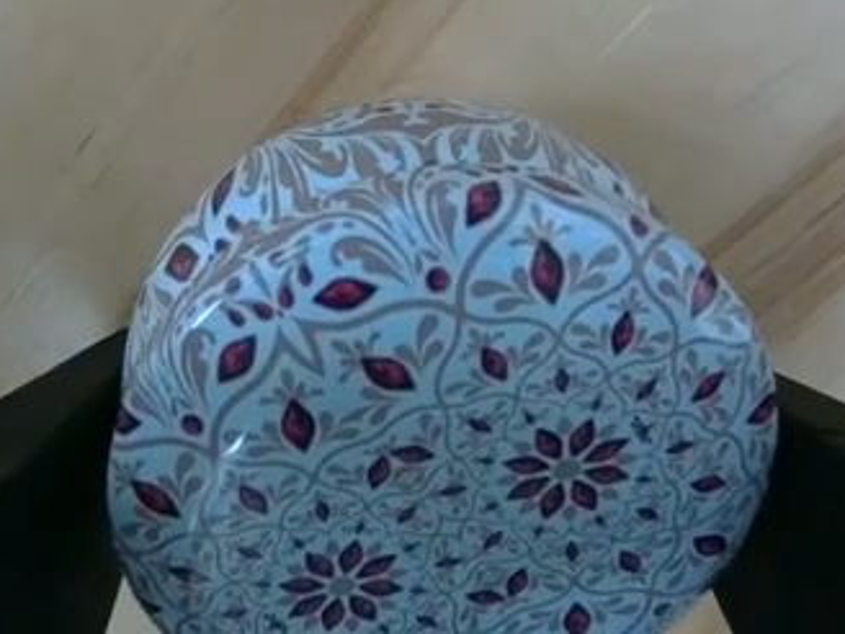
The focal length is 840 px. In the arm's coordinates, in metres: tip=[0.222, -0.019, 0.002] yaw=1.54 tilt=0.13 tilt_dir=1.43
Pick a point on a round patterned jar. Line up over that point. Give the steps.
Round patterned jar: pixel (452, 390)
Where the gripper would land: (406, 365)
Gap right in the image: about -0.006 m, after correcting for the viewing angle (in raw pixels, the point is right of the landing spot)
Gap up in the image: about 0.020 m, after correcting for the viewing angle (in raw pixels, the point is below the landing spot)
Image right, in the arm's axes = (cos(yaw), sin(yaw)) = (cos(1.54), sin(1.54)) = (0.031, 1.000)
Image up, in the arm's axes = (-sin(yaw), cos(yaw)) = (-1.000, 0.031)
Move = gap right * image right + gap up * image up = -0.006 * (0.031, 1.000) + 0.020 * (-1.000, 0.031) = (-0.020, -0.005) m
New position = tip + move = (0.222, -0.019) + (-0.020, -0.005) = (0.202, -0.024) m
Length of the move = sqrt((-0.020)^2 + (-0.005)^2) = 0.021 m
Lined up to begin with (within 0.02 m)? 0.021 >= 0.02, so no
